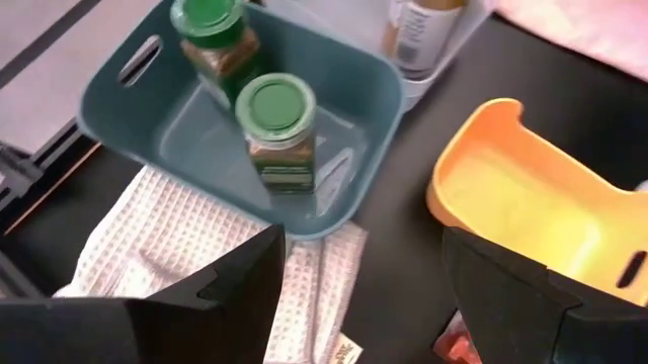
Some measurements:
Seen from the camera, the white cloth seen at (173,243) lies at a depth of 26.3 centimetres.
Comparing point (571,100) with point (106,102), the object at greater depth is point (571,100).
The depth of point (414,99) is 27.2 centimetres.
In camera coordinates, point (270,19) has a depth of 25.0 centimetres.
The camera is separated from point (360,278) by 27.2 centimetres.
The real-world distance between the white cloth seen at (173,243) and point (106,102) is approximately 11.7 centimetres.
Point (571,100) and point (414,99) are 16.5 centimetres apart.
